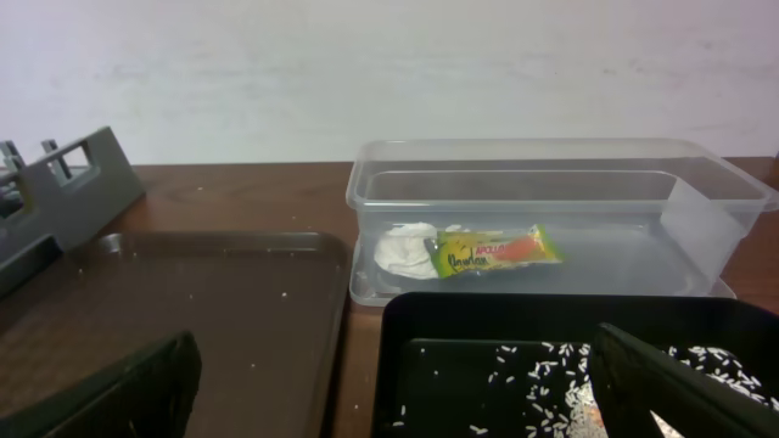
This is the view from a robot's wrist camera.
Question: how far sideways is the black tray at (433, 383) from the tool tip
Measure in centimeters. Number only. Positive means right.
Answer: 3.3

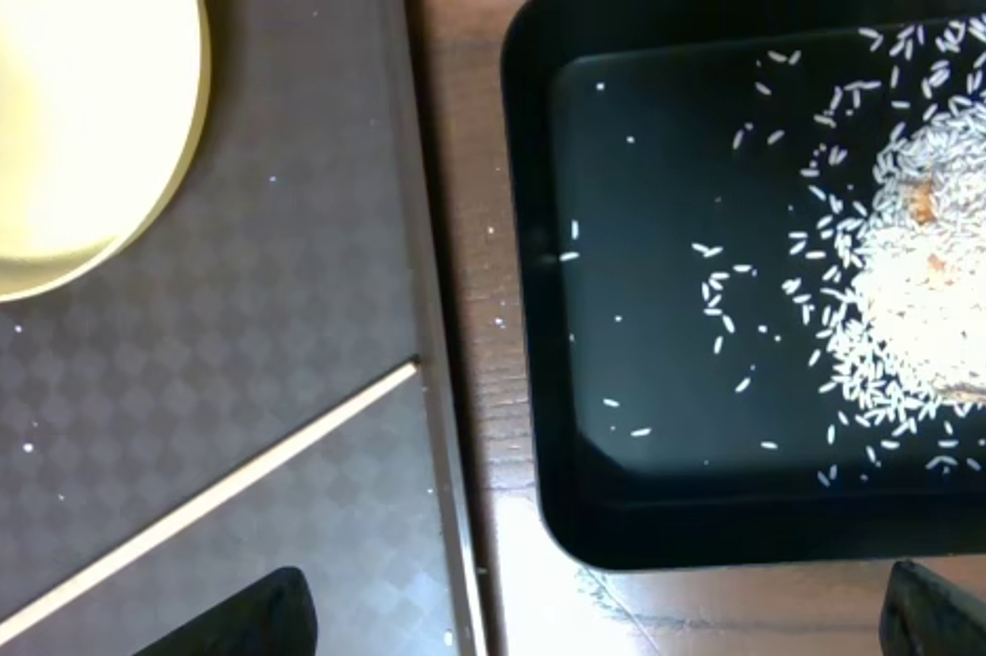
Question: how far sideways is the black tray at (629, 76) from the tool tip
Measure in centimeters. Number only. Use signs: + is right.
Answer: 1.5

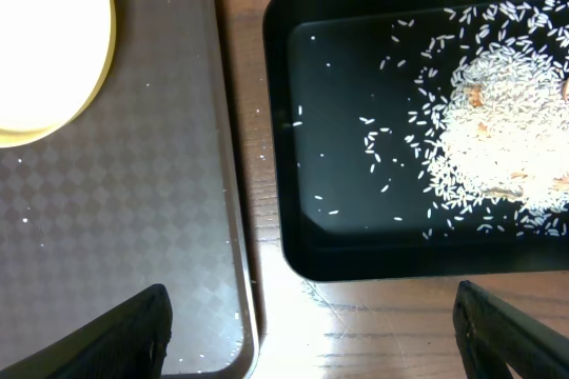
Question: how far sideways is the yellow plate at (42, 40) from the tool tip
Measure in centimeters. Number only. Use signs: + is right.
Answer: -20.0

